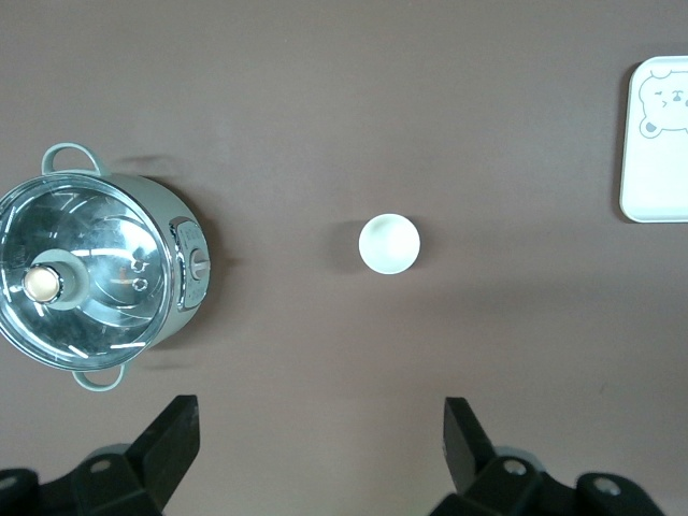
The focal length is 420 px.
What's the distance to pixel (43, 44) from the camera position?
around 23.0 inches
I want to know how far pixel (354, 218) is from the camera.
around 23.9 inches
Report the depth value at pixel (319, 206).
around 23.8 inches
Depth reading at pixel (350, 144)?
around 23.3 inches
